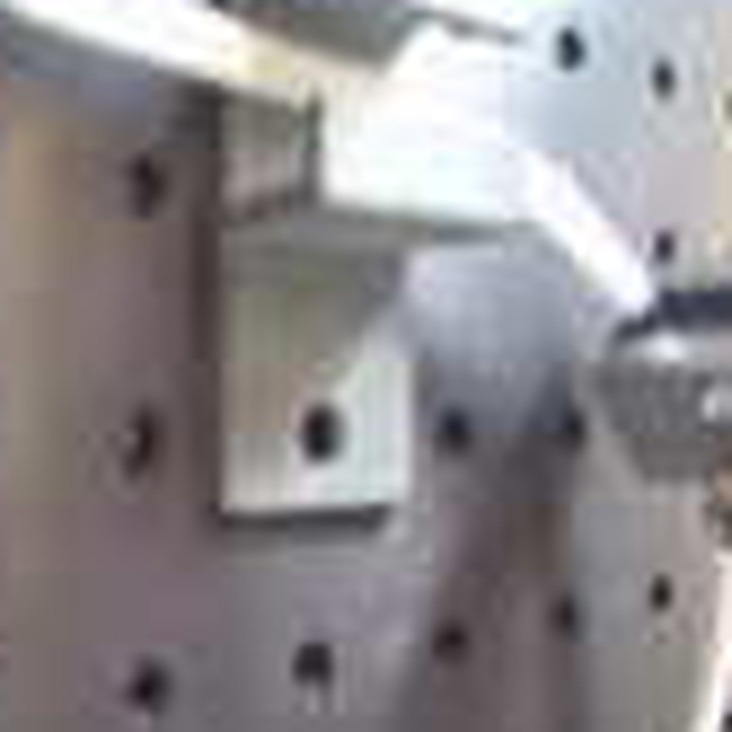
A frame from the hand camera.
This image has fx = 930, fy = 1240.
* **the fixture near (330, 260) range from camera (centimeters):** 12.5
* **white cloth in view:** No.
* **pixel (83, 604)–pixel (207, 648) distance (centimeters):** 1.8
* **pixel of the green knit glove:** Can't see any green knit glove.
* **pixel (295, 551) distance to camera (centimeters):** 12.6
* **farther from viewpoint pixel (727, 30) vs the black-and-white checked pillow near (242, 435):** Black-and-white checked pillow not visible.
